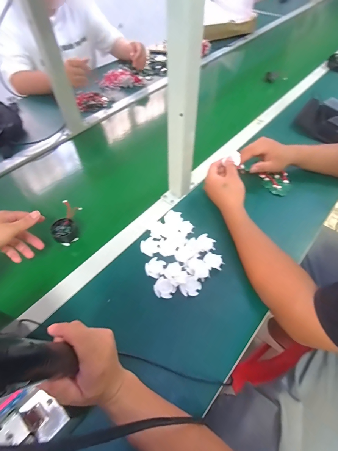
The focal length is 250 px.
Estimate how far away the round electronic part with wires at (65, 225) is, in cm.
54.9
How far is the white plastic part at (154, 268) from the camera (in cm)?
50.3
